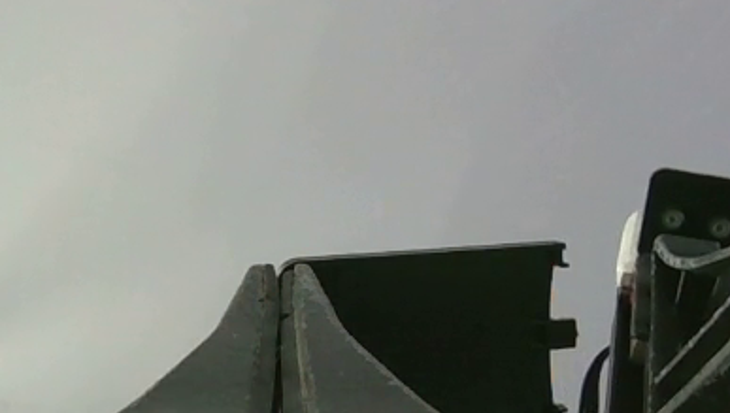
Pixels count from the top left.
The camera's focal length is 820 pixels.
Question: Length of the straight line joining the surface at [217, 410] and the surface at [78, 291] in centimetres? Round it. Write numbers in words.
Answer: Seventy-six centimetres

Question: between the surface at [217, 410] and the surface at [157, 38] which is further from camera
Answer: The surface at [157, 38]

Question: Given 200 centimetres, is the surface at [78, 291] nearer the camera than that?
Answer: Yes

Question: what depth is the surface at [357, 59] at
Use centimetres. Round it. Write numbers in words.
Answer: Seventy-one centimetres

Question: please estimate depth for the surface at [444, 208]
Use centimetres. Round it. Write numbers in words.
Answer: Sixty-nine centimetres

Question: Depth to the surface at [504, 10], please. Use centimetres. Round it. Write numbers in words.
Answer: Sixty-seven centimetres

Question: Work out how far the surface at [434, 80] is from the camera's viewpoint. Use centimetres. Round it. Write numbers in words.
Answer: Sixty-nine centimetres

